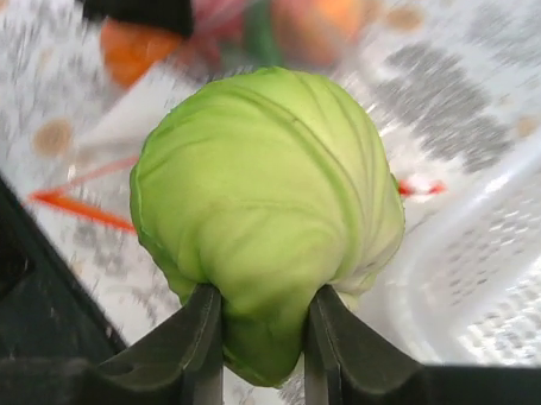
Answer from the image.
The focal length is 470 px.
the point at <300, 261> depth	4.6 inches.
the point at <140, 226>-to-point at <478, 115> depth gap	8.6 inches.
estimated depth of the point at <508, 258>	11.4 inches.
